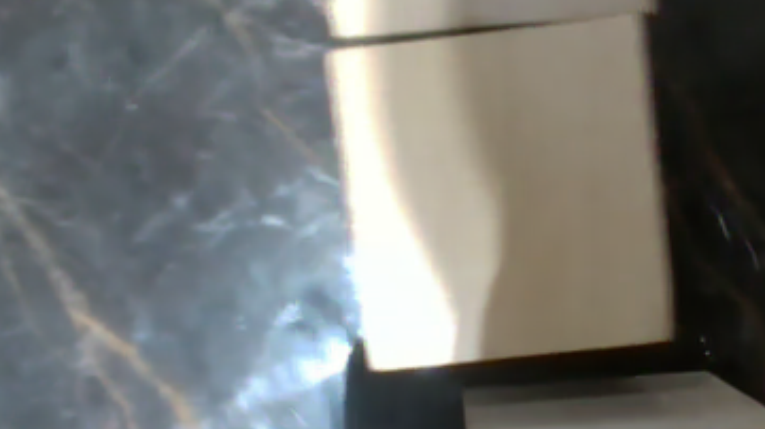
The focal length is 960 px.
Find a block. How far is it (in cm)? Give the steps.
Position in the image: (496, 122)
Endpoints: (484, 35), (520, 355)
Size in pixels = sqrt((520 - 484)^2 + (355 - 35)^2) = 322 px
Physical size: about 6.0 cm
Depth = focal length * physical size / size in pixels = 960 * 6.0 / 322 = 17.9 cm
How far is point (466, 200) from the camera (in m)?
0.178
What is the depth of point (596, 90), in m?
0.176
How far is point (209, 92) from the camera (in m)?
0.234
